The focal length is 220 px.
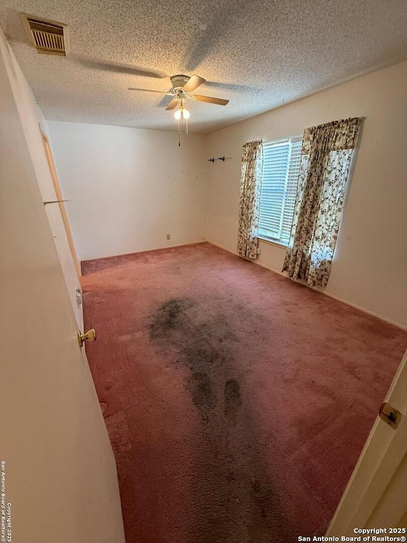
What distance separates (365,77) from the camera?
2.11 meters

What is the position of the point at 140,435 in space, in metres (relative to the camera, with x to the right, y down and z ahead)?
(-0.39, 1.00, 1.31)

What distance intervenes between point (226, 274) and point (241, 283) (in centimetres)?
41

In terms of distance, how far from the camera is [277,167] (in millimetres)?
3295

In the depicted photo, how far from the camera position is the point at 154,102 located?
2650 millimetres

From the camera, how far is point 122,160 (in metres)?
4.04

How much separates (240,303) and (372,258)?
4.97 feet

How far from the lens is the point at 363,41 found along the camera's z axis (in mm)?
1571

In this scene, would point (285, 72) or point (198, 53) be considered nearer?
point (198, 53)

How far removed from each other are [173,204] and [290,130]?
2.64m

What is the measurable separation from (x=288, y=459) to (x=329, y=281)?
2.18 metres

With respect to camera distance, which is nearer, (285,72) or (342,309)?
(285,72)

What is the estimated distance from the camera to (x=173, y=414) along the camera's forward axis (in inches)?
56.4

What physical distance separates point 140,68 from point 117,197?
2.58 m

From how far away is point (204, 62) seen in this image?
1.79 meters

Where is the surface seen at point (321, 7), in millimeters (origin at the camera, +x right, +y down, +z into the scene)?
(684, -1531, 1252)

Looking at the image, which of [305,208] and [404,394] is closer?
[404,394]

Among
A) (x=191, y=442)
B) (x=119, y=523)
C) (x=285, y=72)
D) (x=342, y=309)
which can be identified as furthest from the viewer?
(x=342, y=309)

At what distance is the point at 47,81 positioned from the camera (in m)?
2.09

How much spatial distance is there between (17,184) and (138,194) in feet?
13.7

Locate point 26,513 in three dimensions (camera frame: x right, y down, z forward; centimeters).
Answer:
(-23, 32, 28)

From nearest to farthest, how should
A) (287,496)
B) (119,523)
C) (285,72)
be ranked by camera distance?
(119,523) < (287,496) < (285,72)

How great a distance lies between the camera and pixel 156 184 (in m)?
4.45
